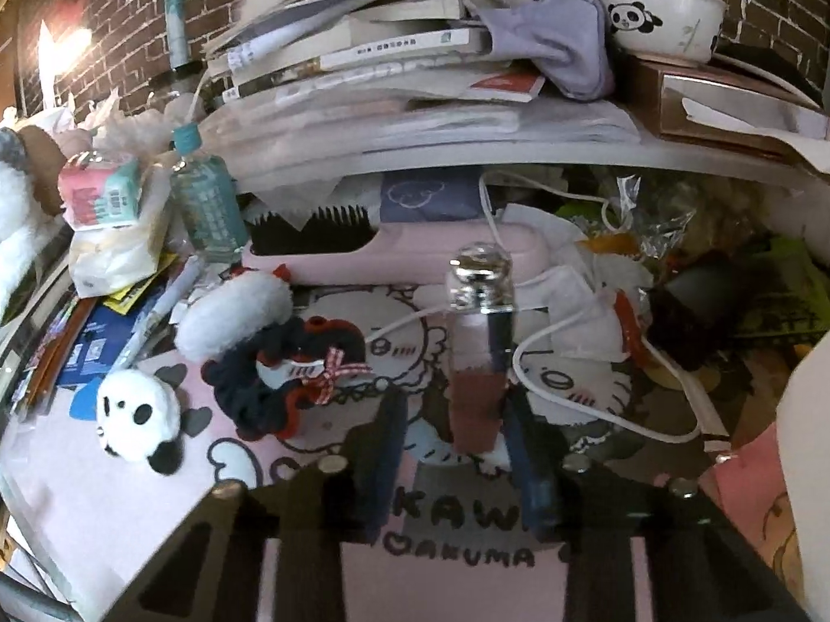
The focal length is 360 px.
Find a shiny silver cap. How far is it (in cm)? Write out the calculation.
Position in the image: (479, 275)
Endpoints: (478, 242), (481, 309)
Size in pixels = sqrt((481 - 478)**2 + (309 - 242)**2) = 67 px
Actual size ~ 1.7 cm
Distance = focal length * actual size / size in pixels = 360 * 1.7 / 67 = 9.1 cm
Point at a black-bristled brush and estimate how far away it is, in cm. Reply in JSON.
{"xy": [335, 230], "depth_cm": 20.2}
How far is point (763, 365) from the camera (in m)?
0.164
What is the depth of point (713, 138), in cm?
17.4
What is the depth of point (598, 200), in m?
0.258
